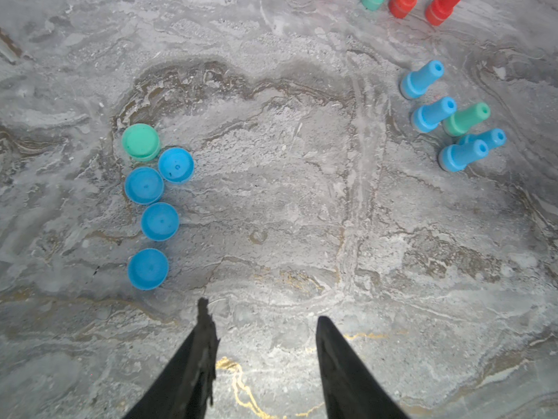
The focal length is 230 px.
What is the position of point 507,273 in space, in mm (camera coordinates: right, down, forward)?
(237, 62, 262)

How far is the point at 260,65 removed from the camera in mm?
215

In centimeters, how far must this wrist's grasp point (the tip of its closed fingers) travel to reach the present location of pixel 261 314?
9.5

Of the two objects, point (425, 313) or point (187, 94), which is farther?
point (425, 313)

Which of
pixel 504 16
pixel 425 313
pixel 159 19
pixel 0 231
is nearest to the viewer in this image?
pixel 0 231

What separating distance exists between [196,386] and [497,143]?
0.999 feet

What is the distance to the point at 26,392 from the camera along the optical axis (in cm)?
14.0

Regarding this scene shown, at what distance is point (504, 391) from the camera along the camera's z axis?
240 mm

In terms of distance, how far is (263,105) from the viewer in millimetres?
211

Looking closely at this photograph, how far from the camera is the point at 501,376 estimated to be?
9.51 inches

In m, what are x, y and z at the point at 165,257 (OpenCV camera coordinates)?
(-0.082, 0.032, 0.166)

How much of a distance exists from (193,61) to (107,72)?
6.8 cm

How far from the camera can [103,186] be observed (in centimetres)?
16.5

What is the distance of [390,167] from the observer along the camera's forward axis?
9.45 inches

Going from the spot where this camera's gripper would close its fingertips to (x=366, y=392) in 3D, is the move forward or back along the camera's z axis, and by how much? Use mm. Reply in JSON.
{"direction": "back", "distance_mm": 35}

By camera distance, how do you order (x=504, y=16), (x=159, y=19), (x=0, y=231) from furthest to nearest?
(x=504, y=16) > (x=159, y=19) > (x=0, y=231)

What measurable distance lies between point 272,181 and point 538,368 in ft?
1.035

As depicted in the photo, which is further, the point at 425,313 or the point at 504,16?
the point at 504,16

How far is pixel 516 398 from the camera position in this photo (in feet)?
0.797

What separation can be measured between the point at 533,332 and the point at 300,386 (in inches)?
9.92

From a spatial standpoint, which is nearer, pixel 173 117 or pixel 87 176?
pixel 87 176

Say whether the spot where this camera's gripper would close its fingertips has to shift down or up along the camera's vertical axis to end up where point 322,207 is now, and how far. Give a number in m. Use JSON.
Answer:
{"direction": "up", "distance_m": 0.048}

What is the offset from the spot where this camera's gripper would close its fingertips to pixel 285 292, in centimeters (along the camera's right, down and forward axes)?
(1.0, 1.7, 9.7)

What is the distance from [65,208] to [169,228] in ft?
0.234

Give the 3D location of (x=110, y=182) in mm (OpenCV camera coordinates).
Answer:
(-126, -19, 167)

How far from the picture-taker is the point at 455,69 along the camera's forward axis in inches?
11.26
